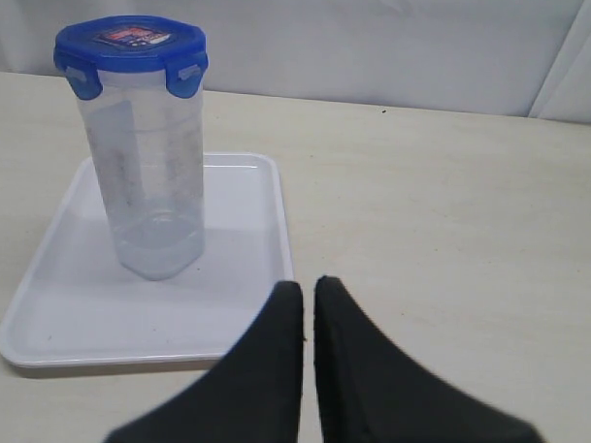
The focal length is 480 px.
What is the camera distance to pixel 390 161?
57.1cm

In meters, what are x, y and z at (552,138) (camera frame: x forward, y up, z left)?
(0.654, 0.113, -0.348)

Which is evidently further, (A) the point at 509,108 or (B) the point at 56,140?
(A) the point at 509,108

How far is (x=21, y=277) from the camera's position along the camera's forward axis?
377 mm

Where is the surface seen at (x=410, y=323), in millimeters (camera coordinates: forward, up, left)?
(369, -77, -88)

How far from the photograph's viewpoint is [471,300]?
39.3 centimetres

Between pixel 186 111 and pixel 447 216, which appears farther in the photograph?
pixel 447 216

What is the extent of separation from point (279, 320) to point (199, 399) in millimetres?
30

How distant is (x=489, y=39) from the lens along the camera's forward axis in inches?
25.19

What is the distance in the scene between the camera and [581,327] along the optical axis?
379 mm

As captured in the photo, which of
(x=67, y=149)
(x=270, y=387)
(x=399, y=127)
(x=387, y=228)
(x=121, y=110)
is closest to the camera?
(x=270, y=387)

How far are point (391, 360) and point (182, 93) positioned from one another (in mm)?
246

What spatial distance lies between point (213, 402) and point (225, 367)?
0.039ft

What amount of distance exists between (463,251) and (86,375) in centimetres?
32.4

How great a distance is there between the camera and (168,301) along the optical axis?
0.366 meters

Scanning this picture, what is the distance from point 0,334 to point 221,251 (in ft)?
0.557

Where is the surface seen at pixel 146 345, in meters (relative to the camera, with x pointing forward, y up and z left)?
(0.333, -0.085, 0.103)

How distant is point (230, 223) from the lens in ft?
1.471

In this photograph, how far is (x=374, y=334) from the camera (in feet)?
0.286

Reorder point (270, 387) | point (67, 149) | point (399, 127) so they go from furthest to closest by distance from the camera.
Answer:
point (399, 127) > point (67, 149) > point (270, 387)

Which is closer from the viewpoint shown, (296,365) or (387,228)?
(296,365)

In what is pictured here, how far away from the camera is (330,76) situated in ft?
2.242

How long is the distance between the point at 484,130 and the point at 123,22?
511 millimetres
